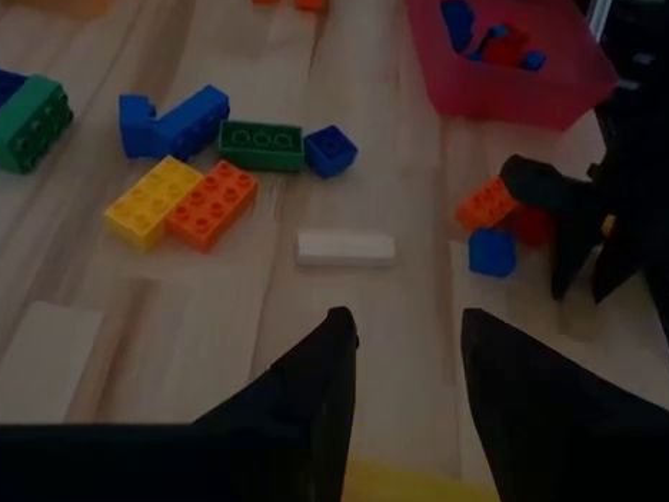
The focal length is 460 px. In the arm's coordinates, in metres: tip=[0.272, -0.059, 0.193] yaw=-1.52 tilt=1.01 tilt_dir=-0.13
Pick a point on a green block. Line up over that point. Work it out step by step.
Green block: at (32, 119)
Where the gripper would land: (294, 482)
Offset right in the picture ≈ -0.201 m
Offset up in the picture ≈ 0.202 m
Picture right, in the arm's axes = (cos(yaw), sin(yaw)) = (cos(-1.52), sin(-1.52)) = (0.051, -0.999)
Picture up, in the arm's axes = (-sin(yaw), cos(yaw)) = (0.999, 0.051)
Move = offset right × picture right + offset up × picture up = -0.201 × (0.051, -0.999) + 0.202 × (0.999, 0.051) = (0.192, 0.211) m
Target = tip + move = (0.272, -0.059) + (0.192, 0.211) = (0.464, 0.152) m
Distance to move = √(0.192² + 0.211²) = 0.285 m
Already lined up (within 0.02 m)? 0.285 ≥ 0.02, so no
